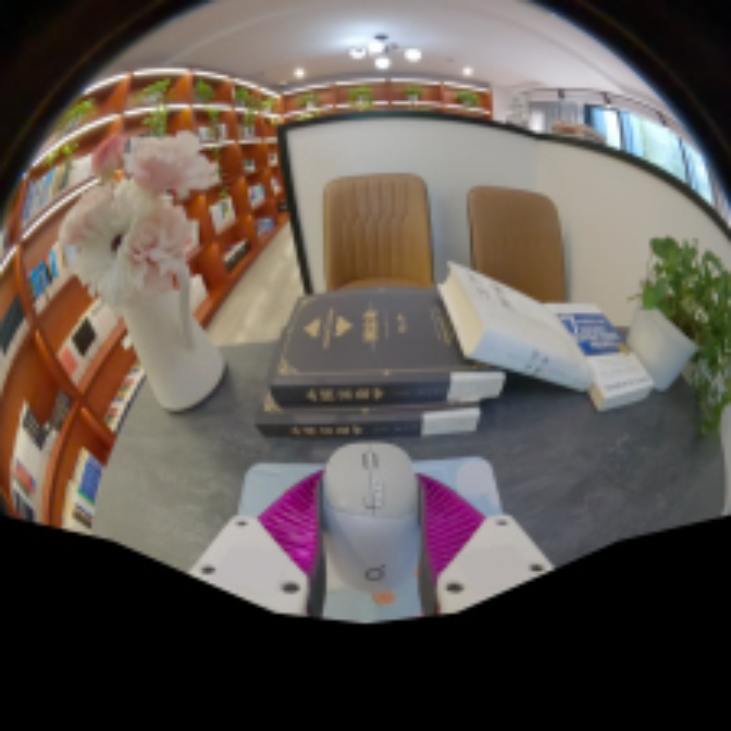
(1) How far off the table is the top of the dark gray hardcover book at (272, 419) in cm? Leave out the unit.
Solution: 3.2
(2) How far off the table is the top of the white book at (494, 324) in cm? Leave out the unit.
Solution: 11.0
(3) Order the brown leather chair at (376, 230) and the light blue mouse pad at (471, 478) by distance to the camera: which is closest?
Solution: light blue mouse pad
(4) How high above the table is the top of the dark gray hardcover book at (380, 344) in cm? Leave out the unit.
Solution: 7.1
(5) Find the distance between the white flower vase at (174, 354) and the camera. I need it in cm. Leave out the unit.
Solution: 30.2
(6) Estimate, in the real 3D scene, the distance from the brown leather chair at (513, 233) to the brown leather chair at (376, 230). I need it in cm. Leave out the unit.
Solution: 50.9
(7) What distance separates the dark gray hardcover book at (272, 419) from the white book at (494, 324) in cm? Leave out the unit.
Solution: 24.3
